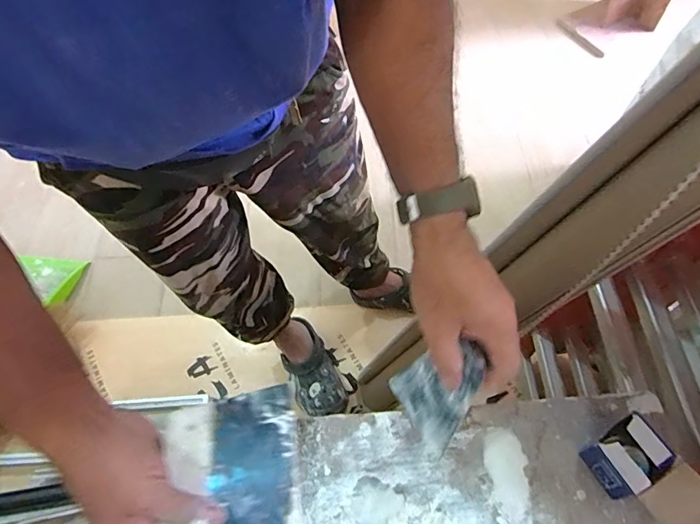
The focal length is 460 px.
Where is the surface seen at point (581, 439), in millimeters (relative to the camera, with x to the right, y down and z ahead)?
(208, 160, 413)

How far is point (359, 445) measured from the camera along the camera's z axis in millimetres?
424

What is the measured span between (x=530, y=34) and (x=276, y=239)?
3.869ft

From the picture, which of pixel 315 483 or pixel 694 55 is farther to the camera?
pixel 315 483

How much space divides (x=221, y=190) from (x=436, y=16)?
38.7 cm

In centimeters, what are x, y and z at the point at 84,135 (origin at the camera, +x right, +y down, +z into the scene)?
(-17.0, -8.1, 30.4)

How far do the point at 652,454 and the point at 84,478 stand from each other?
1.368 feet

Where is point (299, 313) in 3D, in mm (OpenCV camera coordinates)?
(-117, 119, 1095)

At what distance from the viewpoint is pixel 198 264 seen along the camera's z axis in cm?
64.6

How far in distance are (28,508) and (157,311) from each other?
1.516 feet

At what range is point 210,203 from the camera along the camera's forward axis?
599mm

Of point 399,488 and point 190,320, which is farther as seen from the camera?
point 190,320

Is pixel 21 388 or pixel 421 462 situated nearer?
pixel 21 388

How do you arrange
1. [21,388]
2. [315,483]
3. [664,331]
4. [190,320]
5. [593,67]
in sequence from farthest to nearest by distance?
[593,67] → [190,320] → [664,331] → [315,483] → [21,388]

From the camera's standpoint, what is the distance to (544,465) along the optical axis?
0.405m

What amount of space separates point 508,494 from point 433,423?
9.7cm

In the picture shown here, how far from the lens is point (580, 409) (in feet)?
1.408

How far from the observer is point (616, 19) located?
57.35 inches

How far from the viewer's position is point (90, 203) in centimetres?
51.5

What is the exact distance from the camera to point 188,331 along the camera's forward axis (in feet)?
3.775

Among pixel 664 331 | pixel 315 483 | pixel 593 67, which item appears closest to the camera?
pixel 315 483

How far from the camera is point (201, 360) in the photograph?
109.7cm

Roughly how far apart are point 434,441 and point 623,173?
0.282m
